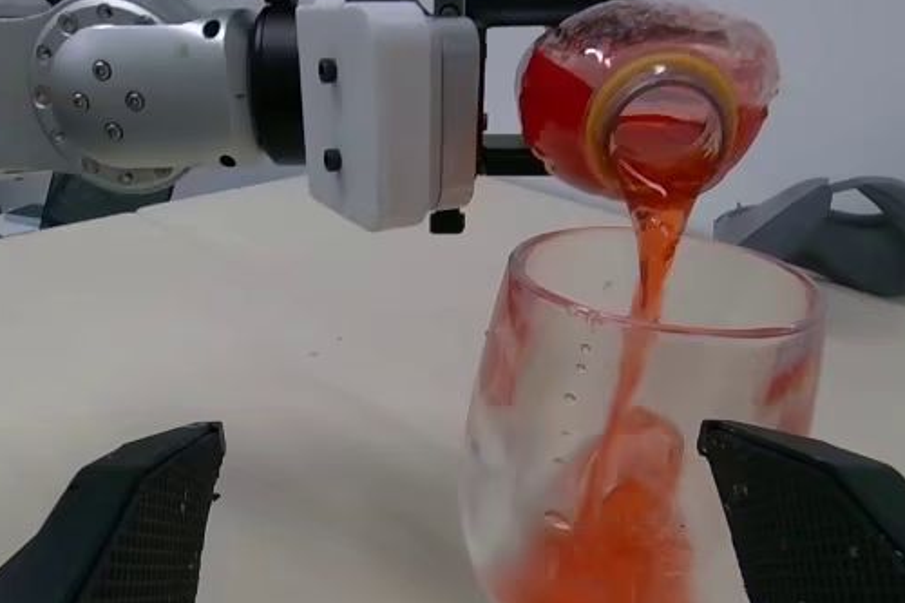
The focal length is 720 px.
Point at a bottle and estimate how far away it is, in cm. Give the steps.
Pixel: (643, 100)
Edges: (521, 65), (755, 133)
Size in pixels = √((755 - 521)² + (133 - 65)²) = 244 px
Physical size ≈ 5.2 cm
Depth = focal length × physical size / size in pixels = 720 × 5.2 / 244 = 15.3 cm
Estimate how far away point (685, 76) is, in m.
0.143
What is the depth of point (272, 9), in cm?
21.5
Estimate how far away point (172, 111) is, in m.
0.220
